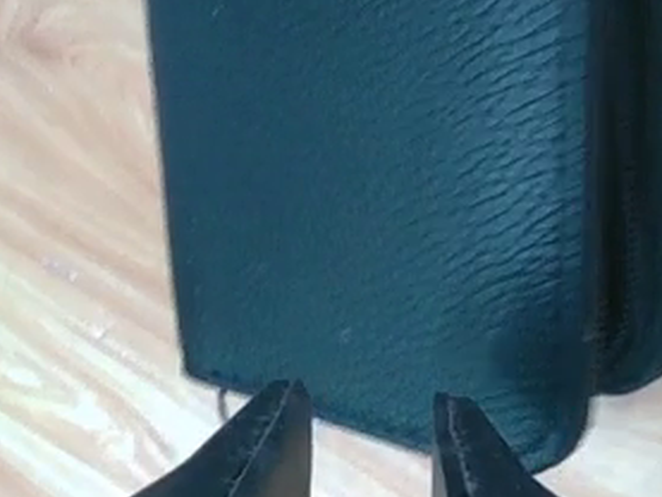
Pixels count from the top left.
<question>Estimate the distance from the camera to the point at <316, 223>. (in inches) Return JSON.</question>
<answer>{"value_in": 7.6}</answer>
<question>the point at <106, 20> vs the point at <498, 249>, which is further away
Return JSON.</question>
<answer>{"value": "point at <106, 20>"}</answer>
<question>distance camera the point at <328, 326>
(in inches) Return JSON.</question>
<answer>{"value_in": 7.8}</answer>
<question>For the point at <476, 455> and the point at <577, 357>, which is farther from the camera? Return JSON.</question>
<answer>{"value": "point at <577, 357>"}</answer>
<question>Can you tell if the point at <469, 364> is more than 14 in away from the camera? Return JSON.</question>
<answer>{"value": false}</answer>
